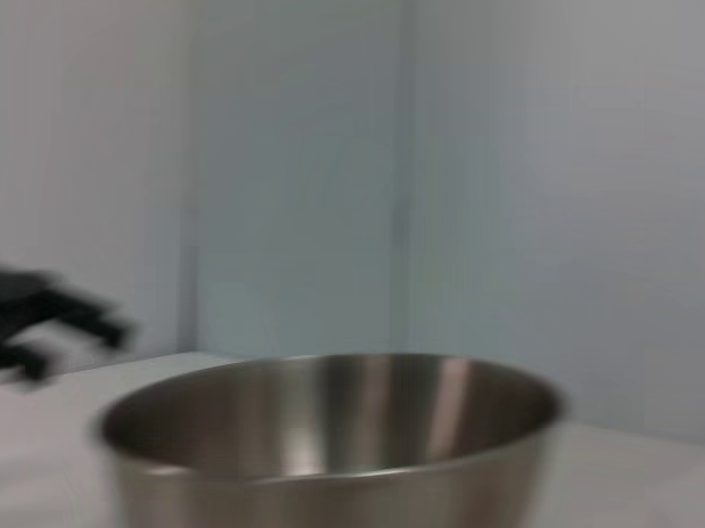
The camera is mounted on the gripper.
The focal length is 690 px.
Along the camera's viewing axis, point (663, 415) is 55.3 centimetres out.
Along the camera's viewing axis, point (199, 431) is 36.2 centimetres out.
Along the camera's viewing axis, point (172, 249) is 95.5 centimetres out.
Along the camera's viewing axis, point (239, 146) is 90.9 centimetres out.
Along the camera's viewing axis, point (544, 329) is 61.3 centimetres out.
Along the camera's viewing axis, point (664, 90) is 52.7 centimetres out.
